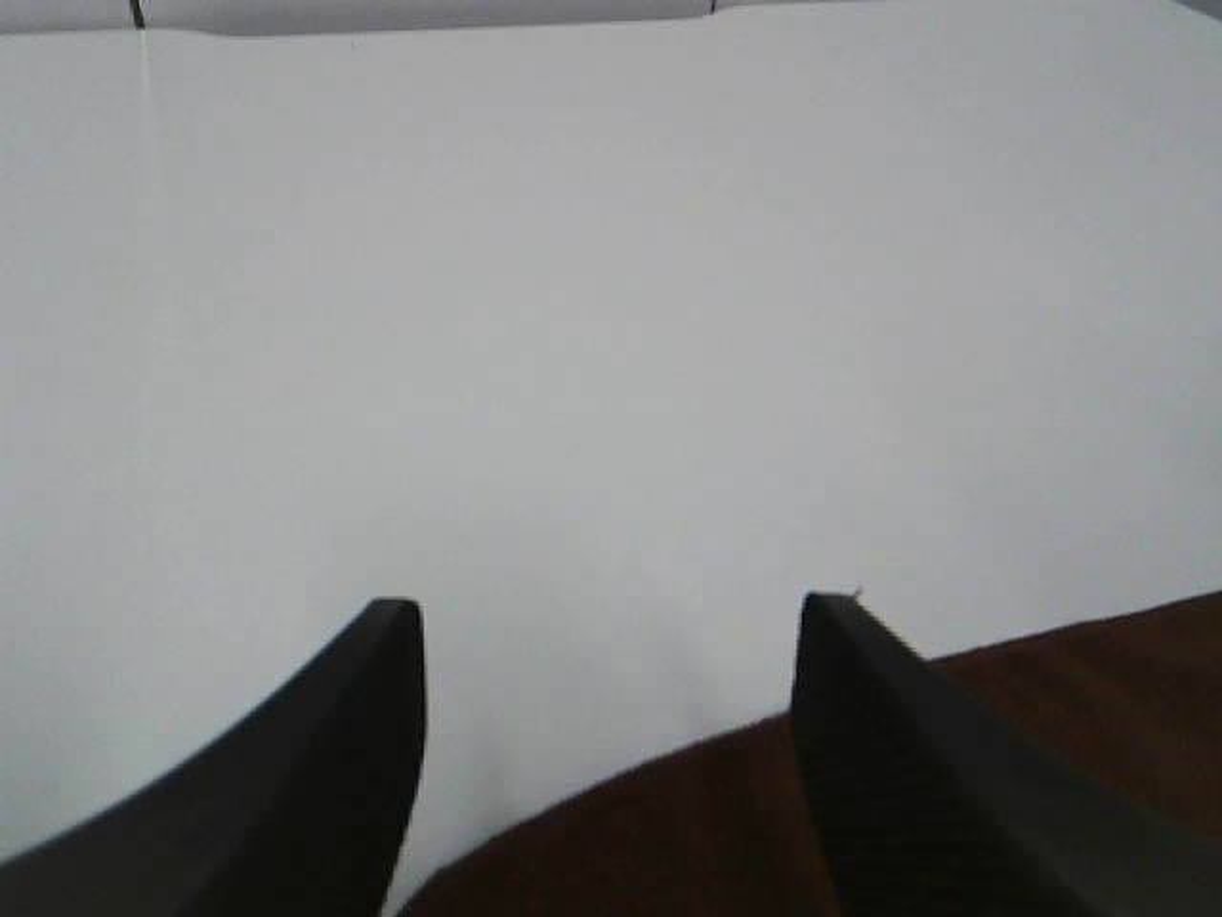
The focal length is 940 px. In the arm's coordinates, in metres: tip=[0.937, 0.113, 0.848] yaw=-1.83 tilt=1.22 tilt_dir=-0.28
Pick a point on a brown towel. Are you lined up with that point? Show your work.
Brown towel: pixel (697, 831)
Where the gripper would land if lowered straight down: below the picture
Gap right in the picture ≈ 0.031 m
Gap up in the picture ≈ 0.036 m
Picture right, in the arm's axes = (cos(yaw), sin(yaw)) = (cos(-1.83), sin(-1.83)) = (-0.256, -0.967)
Picture up, in the arm's axes = (-sin(yaw), cos(yaw)) = (0.967, -0.256)
Move = gap right × picture right + gap up × picture up = 0.031 × (-0.256, -0.967) + 0.036 × (0.967, -0.256) = (0.027, -0.039) m
Target = tip + move = (0.937, 0.113) + (0.027, -0.039) = (0.964, 0.074) m
Length of the move = √(0.027² + (-0.039)²) = 0.047 m
Lined up (within 0.02 m)? 0.047 ≥ 0.02, so no
